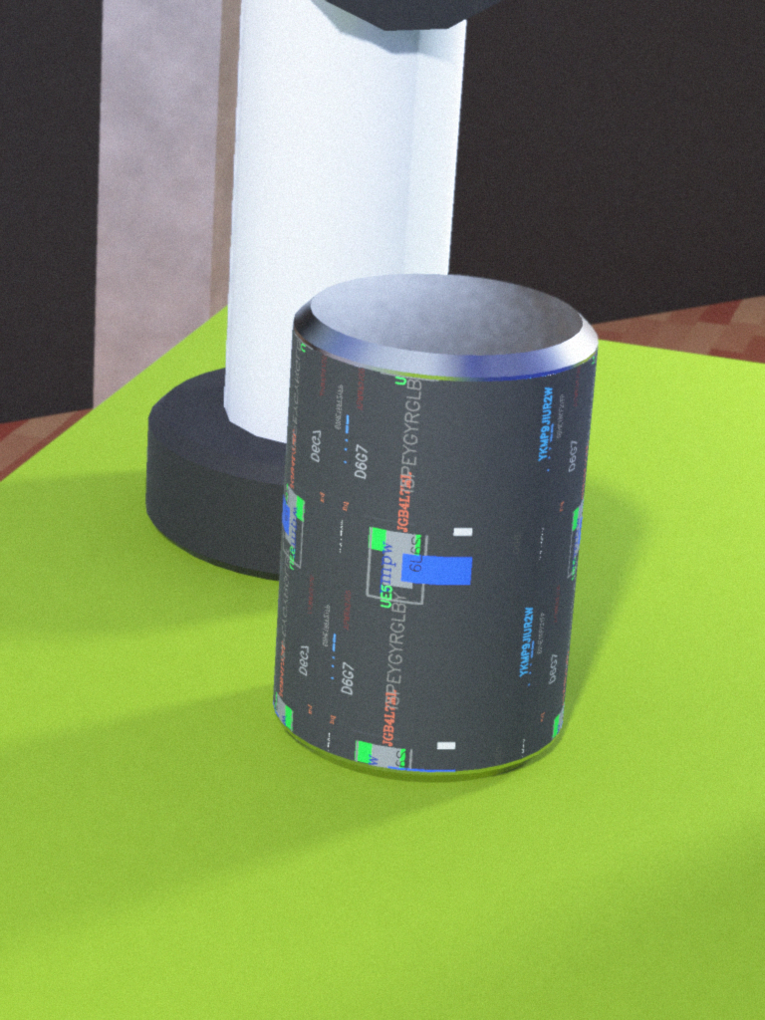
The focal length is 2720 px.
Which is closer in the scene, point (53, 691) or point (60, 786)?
point (60, 786)

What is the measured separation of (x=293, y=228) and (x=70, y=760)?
17.8 cm

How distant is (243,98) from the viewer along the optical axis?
2.511 feet

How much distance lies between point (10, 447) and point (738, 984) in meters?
3.07

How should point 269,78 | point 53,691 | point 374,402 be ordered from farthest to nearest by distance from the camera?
point 269,78 → point 53,691 → point 374,402

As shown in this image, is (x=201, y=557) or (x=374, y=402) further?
(x=201, y=557)

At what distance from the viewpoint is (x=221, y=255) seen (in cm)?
303.8

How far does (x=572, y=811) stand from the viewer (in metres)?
0.66

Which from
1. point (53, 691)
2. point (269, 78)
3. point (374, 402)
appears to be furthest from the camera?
point (269, 78)

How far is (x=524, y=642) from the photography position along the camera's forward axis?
0.66 meters

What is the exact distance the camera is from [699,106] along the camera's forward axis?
13.980ft

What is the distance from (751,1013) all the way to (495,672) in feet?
0.38

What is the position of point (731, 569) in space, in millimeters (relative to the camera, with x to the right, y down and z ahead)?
(104, 18, 809)

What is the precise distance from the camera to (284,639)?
0.67 meters

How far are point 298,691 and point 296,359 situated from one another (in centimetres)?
8.3

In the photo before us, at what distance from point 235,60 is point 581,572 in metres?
2.25

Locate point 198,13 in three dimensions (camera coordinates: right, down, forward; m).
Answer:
(-0.197, -0.532, 2.915)

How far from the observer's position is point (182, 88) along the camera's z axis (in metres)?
2.95

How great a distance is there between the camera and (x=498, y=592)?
0.65 metres

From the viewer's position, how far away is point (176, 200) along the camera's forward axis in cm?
299.5

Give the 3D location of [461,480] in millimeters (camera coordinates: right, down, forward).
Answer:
(18, -7, 633)

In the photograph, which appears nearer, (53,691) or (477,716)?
(477,716)
